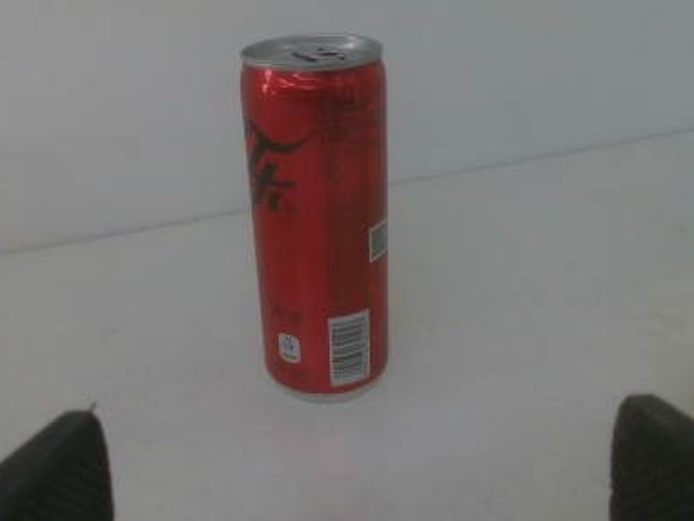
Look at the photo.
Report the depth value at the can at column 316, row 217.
That's 0.306 metres.
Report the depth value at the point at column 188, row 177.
That's 0.520 metres.
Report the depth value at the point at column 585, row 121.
That's 0.600 metres.
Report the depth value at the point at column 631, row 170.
That's 0.574 metres.
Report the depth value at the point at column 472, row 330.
That's 0.404 metres.
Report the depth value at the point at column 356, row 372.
That's 0.346 metres.
